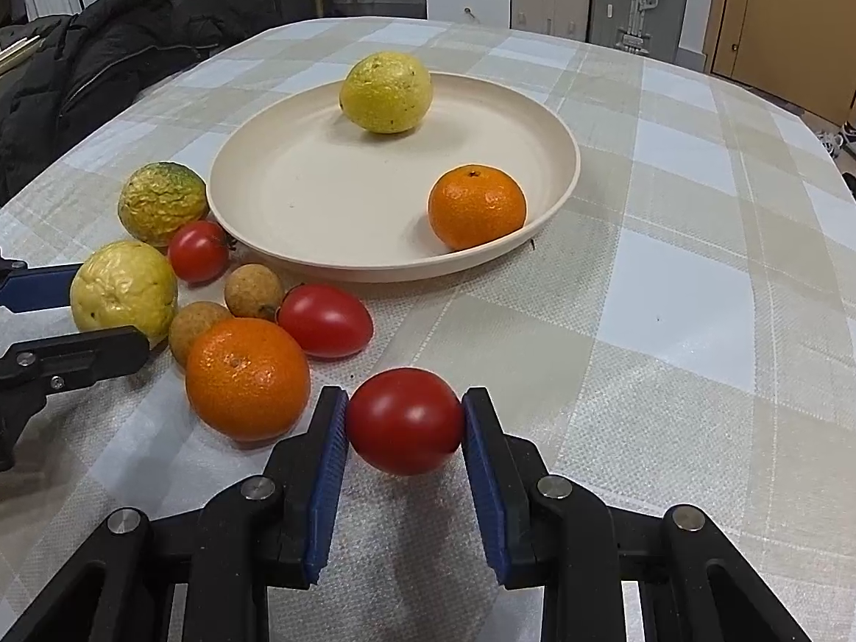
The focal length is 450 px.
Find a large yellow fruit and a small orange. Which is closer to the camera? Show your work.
Large yellow fruit: pixel (126, 283), depth ~ 15.7 cm
Small orange: pixel (474, 204), depth ~ 19.0 cm
Depths: 15.7 < 19.0
Closer to the camera: large yellow fruit
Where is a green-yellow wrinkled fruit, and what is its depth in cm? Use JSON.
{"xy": [388, 87], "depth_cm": 25.9}
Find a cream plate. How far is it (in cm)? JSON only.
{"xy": [327, 196], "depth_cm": 25.3}
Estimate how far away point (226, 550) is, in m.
0.059
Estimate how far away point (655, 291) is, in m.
0.196
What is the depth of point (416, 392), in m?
0.116
